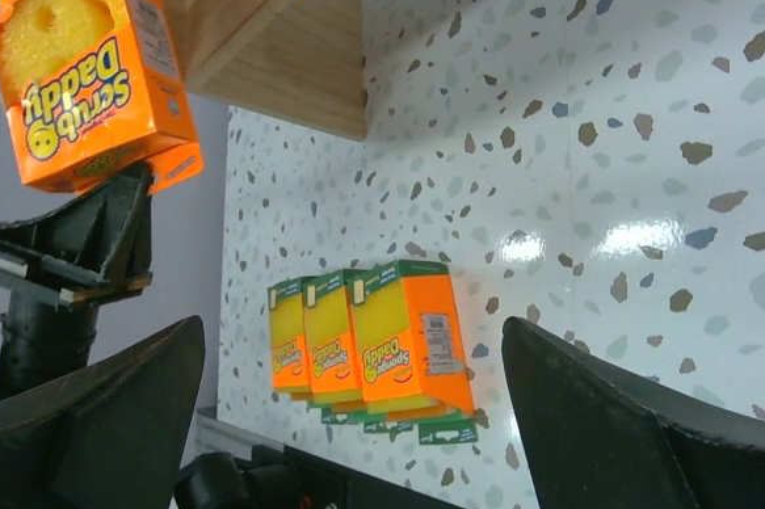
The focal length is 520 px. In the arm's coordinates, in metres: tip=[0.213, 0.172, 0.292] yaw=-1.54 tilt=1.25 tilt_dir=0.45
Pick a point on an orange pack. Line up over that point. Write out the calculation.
Orange pack: pixel (76, 30)
Spot straight below the gripper: (699, 345)
Gap right in the picture ~ -0.194 m
Gap up in the picture ~ 0.179 m
Picture right, in the arm's axes = (cos(yaw), sin(yaw)) = (cos(-1.54), sin(-1.54)) = (0.031, -1.000)
Picture up, in the arm's axes = (-sin(yaw), cos(yaw)) = (1.000, 0.031)
Move = gap right * picture right + gap up * picture up = -0.194 * (0.031, -1.000) + 0.179 * (1.000, 0.031) = (0.173, 0.200) m
New position = tip + move = (0.213, 0.172) + (0.173, 0.200) = (0.386, 0.372) m
Distance to move = sqrt(0.173**2 + 0.200**2) = 0.264 m
Already lined up (within 0.02 m)? 0.264 >= 0.02, so no
